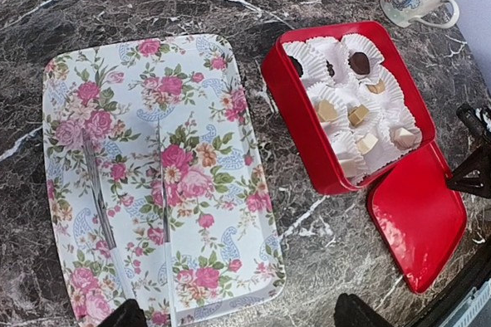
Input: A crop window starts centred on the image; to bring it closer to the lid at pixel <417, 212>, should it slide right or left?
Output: right
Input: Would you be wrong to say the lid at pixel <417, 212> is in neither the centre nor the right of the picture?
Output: yes
